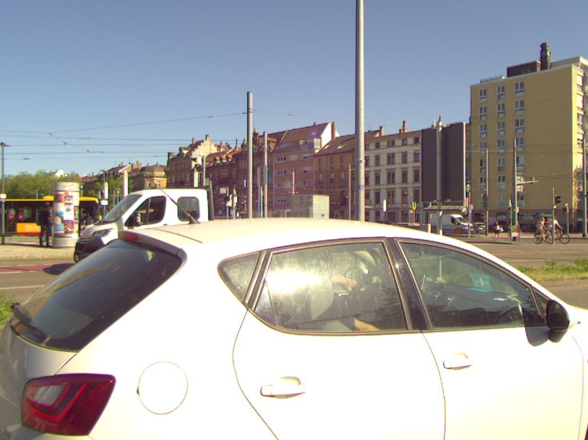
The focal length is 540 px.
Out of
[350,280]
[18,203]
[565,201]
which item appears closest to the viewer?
[350,280]

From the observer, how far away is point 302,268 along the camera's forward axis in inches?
122

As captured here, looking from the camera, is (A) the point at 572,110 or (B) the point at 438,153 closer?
(B) the point at 438,153

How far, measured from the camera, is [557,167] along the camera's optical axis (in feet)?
251

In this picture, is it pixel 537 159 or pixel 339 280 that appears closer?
pixel 339 280

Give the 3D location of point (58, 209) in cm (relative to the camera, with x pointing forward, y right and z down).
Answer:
(2335, -1025, -46)

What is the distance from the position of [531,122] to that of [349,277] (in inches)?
3321

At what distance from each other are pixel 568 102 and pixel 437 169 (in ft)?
244

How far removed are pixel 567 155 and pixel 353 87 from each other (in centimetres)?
7539

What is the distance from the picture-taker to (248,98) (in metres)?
25.3

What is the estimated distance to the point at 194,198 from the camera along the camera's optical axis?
14.4 metres

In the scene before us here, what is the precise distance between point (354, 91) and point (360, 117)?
1.63 feet

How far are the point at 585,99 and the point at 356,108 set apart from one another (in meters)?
80.6

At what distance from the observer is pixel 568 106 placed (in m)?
75.4

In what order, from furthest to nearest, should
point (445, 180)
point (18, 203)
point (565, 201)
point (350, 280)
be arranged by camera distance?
1. point (565, 201)
2. point (18, 203)
3. point (445, 180)
4. point (350, 280)

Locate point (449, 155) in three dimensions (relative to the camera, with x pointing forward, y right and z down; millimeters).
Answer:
(11458, 3329, -1336)

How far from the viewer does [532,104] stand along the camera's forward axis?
7917cm

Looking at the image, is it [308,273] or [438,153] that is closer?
[308,273]

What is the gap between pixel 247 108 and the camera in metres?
25.3

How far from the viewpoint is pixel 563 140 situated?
249ft

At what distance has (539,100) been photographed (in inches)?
3082

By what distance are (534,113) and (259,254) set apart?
85950 millimetres

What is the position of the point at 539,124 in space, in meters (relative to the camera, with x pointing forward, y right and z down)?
(78.30, 35.92, -13.51)
